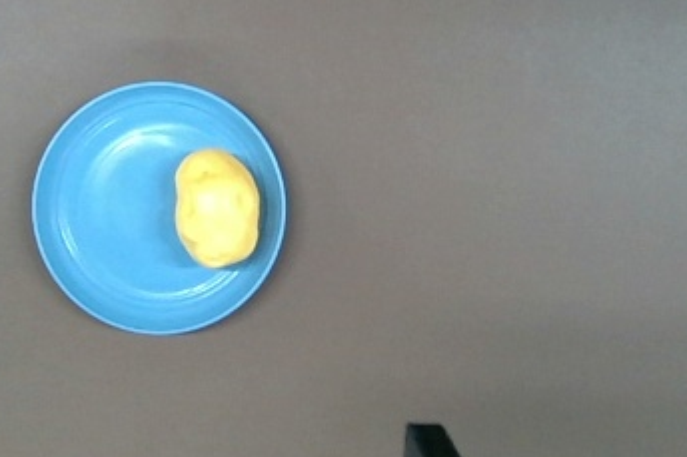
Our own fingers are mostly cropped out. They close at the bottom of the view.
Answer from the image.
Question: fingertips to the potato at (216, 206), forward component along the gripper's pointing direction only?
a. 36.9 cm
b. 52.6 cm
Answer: a.

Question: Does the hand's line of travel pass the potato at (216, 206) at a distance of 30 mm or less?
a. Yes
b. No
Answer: a.

